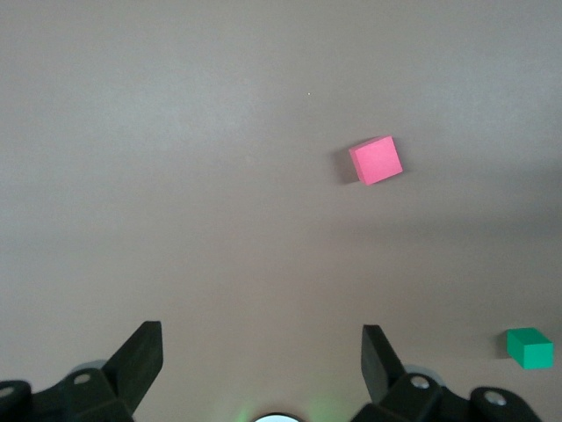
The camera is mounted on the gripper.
From the viewpoint of this photo, point (x=240, y=46) is 552 mm away.
From the viewpoint of this photo, point (x=456, y=339) is 651 mm away.
The direct distance between point (x=84, y=189) and point (x=48, y=176) works out to 69 mm.
Relative to the camera, point (x=48, y=176) sits at a depth of 613 mm.
The distance from point (x=240, y=46) to point (x=334, y=250) is 382 mm.
The camera is separated from point (x=84, y=189) by 616 mm.
The direct distance between point (x=324, y=396) and point (x=456, y=339) works out to 284 mm.
In camera coordinates, point (x=324, y=396) has a depth of 691 mm.
